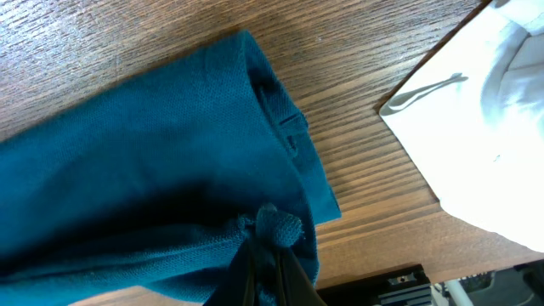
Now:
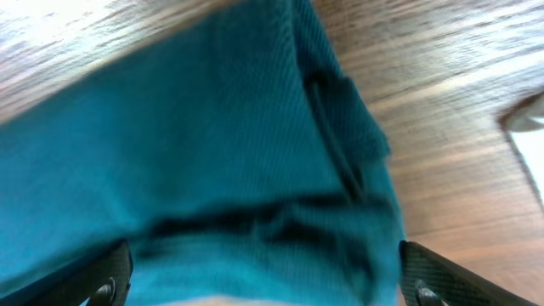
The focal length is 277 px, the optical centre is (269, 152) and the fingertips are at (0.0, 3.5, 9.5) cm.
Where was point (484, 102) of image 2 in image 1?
[362, 97]
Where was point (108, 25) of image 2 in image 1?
[134, 52]
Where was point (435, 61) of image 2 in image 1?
[330, 74]
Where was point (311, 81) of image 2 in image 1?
[259, 84]
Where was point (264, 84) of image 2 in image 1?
[232, 82]
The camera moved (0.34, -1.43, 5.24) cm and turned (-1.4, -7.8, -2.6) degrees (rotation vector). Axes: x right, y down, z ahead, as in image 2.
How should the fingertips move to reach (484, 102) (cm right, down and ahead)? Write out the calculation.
Same point in image 1: (362, 97)
Lens distortion: small
Without the rotation = (362, 97) rotated by (1.4, 7.8, 2.6) degrees = (410, 92)
Disparity in x = 410 - 484 = -74 px
Pixels from centre = 410 - 269 = 141 px
Depth = (focal length · move right - pixels from centre · move ahead) / disparity = (277 · 0.34 - 141 · 5.24) / (-74) = (94.18 - 738.84) / (-74) = -644.66 / (-74) = 8.7 cm
Right of the camera = (x - centre x) · depth / focal length = (484 - 269) · 8.7 / 277 = 6.8 cm
Down from the camera = (y - centre y) · depth / focal length = (102 - 152) · 8.7 / 277 = -1.6 cm
Offset = (right, down, depth) - fingertips = (6.8, -1.6, 8.7) - (0.0, 3.5, 9.5) = (6.8, -5.1, -0.8) cm
If I closed now, would that point be between the fingertips? no
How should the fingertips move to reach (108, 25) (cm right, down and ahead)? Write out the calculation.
Same point in image 1: (134, 52)
Lens distortion: small
Without the rotation = (134, 52) rotated by (1.4, 7.8, 2.6) degrees = (182, 45)
Disparity in x = 182 - 108 = 74 px
Pixels from centre = 182 - 269 = -87 px
Depth = (focal length · move right - pixels from centre · move ahead) / disparity = (277 · 0.34 - (-87) · 5.24) / 74 = (94.18 - (-455.88)) / 74 = 550.06 / 74 = 7.4 cm
Right of the camera = (x - centre x) · depth / focal length = (108 - 269) · 7.4 / 277 = -4.3 cm
Down from the camera = (y - centre y) · depth / focal length = (25 - 152) · 7.4 / 277 = -3.4 cm
Offset = (right, down, depth) - fingertips = (-4.3, -3.4, 7.4) - (0.0, 3.5, 9.5) = (-4.3, -6.9, -2.1) cm
If I closed now, would that point be between the fingertips? no
